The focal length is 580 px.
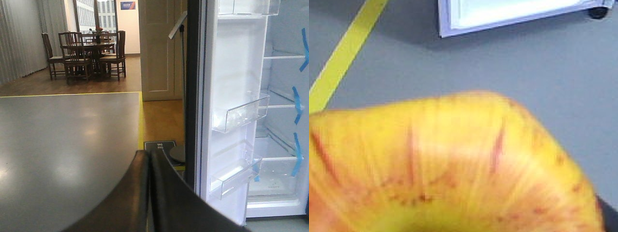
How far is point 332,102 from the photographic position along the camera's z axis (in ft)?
4.26

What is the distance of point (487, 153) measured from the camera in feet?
0.32

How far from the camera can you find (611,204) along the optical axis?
1241 mm

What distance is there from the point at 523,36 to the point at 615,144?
0.33 m

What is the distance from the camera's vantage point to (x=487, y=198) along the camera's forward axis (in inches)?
3.83

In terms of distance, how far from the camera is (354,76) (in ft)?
4.38

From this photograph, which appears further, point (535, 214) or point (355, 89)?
point (355, 89)

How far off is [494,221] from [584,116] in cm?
120.6

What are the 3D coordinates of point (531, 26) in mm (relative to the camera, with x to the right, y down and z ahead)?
(163, -214, 1400)

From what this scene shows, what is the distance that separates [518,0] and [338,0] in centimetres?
47.5

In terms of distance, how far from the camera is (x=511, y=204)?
0.320 feet

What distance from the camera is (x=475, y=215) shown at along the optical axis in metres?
0.10

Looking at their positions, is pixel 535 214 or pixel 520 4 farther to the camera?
pixel 520 4

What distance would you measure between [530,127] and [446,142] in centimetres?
1.6

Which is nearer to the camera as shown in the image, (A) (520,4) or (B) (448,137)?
(B) (448,137)

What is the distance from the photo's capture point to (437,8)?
1.25m

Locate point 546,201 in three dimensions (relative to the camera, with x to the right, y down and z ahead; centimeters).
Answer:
(1.4, 1.4, 9.8)

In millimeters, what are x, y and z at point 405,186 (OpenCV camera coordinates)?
(-10, 12, 97)

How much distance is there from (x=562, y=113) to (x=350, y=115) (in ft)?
3.94

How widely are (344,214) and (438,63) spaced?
1.26 meters

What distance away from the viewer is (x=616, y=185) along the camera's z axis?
119.8cm
